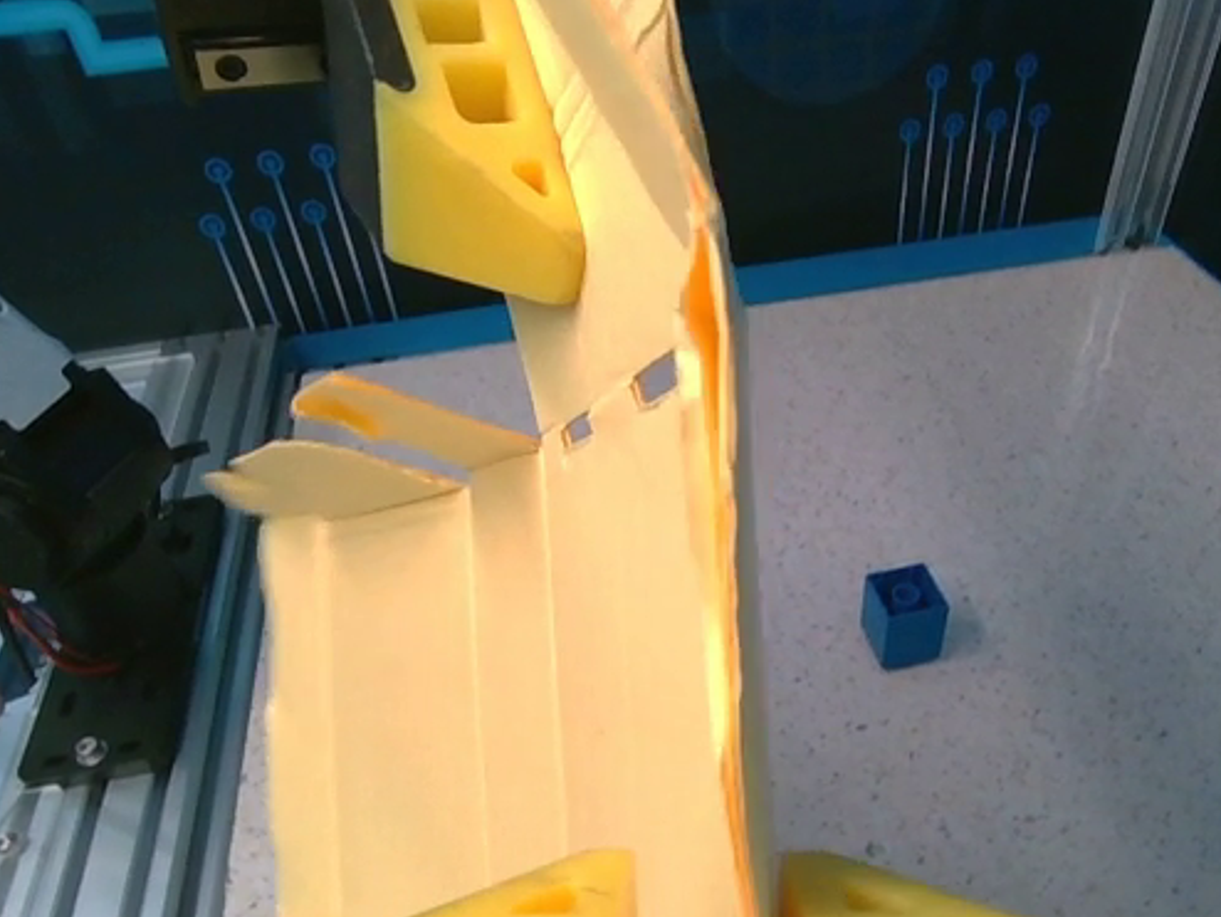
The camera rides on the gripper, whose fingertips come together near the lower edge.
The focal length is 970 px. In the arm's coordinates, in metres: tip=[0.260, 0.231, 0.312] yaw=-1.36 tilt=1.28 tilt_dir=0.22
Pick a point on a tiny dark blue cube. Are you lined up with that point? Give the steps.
Tiny dark blue cube: at (903, 614)
Spot straight below the gripper: below the image
Offset right in the image ≈ 0.090 m
Offset up in the image ≈ 0.272 m
Image right, in the arm's axes = (cos(yaw), sin(yaw)) = (cos(-1.36), sin(-1.36)) = (0.209, -0.978)
Image up, in the arm's axes = (-sin(yaw), cos(yaw)) = (0.978, 0.209)
Move = offset right × image right + offset up × image up = 0.090 × (0.209, -0.978) + 0.272 × (0.978, 0.209) = (0.285, -0.031) m
Target = tip + move = (0.260, 0.231) + (0.285, -0.031) = (0.545, 0.200) m
Length of the move = √(0.285² + (-0.031)²) = 0.287 m
Lined up (within 0.02 m)? 0.287 ≥ 0.02, so no
